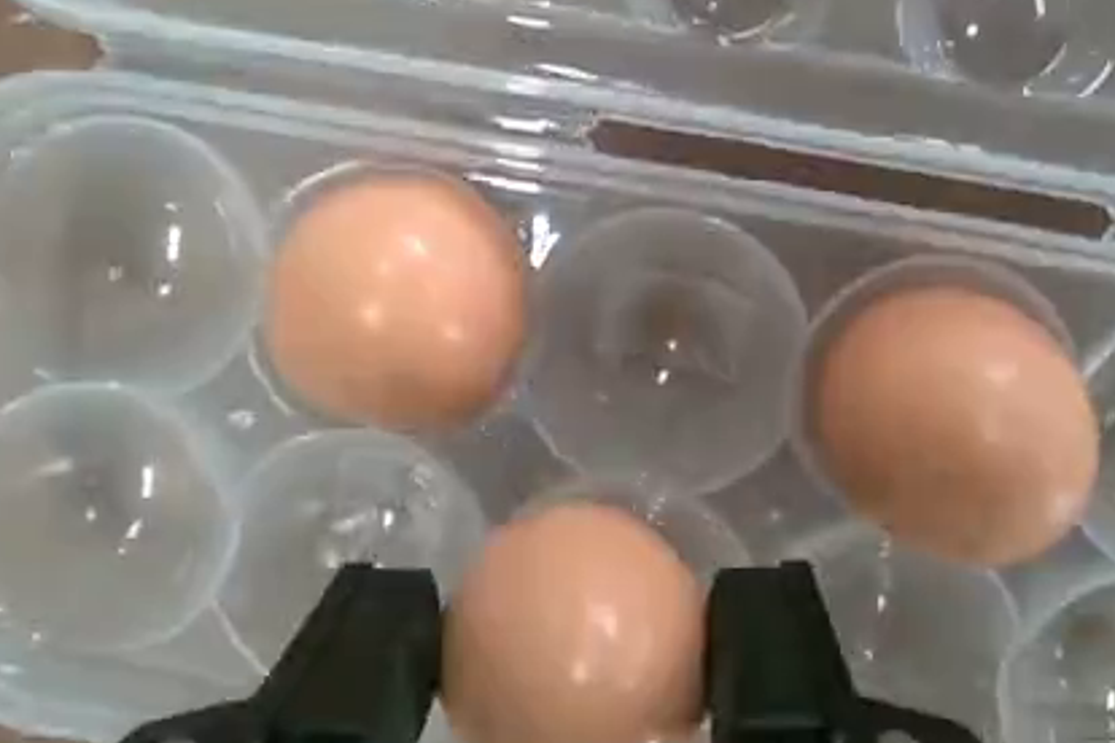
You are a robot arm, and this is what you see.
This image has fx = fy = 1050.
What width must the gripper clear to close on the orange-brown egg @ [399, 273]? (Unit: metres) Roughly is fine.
0.04
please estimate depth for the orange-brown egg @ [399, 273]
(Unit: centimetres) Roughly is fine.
16
